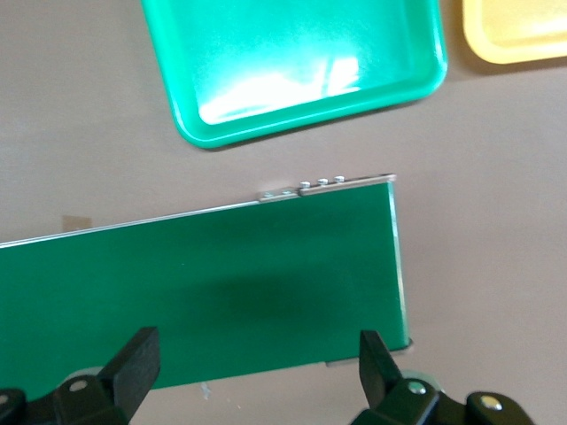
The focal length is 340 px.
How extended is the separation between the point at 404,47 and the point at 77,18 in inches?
12.09

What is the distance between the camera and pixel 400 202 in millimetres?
353

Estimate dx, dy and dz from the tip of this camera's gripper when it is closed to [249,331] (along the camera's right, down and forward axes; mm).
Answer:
(-20, 42, 131)

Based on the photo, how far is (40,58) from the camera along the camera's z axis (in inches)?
12.57

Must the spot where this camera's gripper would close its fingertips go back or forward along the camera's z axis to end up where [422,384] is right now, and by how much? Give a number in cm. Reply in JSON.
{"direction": "back", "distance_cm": 6.0}

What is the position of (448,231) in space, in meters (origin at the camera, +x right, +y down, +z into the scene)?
(0.172, 0.019, 0.360)

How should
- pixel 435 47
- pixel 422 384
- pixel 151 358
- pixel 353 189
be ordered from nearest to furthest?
pixel 422 384 < pixel 151 358 < pixel 353 189 < pixel 435 47

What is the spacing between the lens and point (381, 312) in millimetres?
299

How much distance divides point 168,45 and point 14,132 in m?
0.176

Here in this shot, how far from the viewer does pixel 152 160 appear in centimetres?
33.9

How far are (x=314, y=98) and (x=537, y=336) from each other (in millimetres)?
363

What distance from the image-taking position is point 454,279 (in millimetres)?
369

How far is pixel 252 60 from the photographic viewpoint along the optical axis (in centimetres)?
32.5

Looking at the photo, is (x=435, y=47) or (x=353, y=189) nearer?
(x=353, y=189)

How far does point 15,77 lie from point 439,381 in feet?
1.784

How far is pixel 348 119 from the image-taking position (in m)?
0.337

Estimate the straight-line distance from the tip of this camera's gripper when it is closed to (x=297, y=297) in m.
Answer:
0.130

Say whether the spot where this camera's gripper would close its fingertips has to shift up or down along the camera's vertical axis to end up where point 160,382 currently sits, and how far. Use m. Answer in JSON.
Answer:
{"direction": "down", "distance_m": 0.088}

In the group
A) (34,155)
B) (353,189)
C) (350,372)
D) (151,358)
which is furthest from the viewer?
(350,372)

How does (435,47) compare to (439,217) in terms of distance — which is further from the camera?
(439,217)

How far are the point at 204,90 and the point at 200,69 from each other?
20 millimetres

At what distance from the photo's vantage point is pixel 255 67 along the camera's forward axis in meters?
0.326

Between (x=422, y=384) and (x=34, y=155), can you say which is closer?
(x=422, y=384)

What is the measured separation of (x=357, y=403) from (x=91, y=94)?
0.433 meters

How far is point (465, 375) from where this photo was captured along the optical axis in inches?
15.37

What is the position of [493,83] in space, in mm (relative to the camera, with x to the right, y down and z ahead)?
(205, -129, 335)

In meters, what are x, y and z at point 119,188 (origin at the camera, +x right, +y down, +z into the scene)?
(-0.167, -0.026, 0.342)
